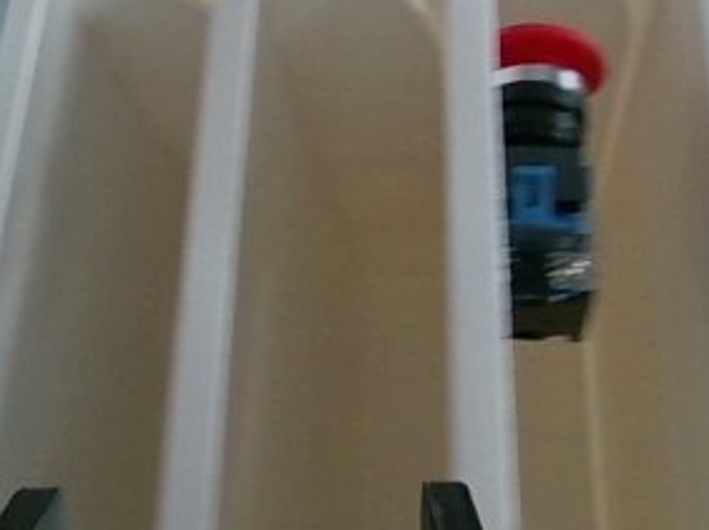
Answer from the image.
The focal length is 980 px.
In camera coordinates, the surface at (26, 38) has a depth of 282 millimeters.
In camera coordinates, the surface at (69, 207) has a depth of 300 millimeters.
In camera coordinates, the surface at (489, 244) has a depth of 227 millimeters.
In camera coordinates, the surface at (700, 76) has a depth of 256 millimeters.
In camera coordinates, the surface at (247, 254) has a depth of 258 millimeters.
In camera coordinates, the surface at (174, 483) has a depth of 229 millimeters.
